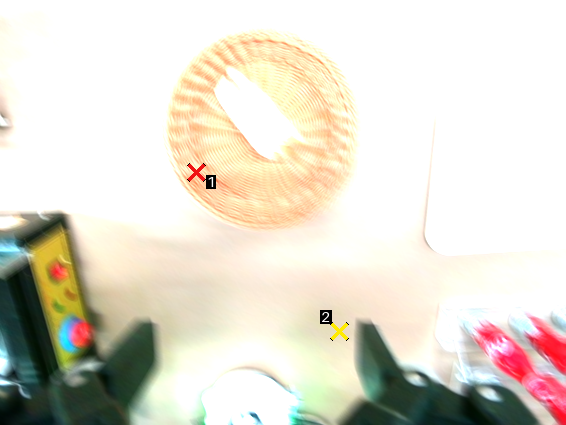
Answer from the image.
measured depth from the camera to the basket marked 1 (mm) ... 545
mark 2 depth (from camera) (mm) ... 691
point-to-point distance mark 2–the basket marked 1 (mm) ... 418
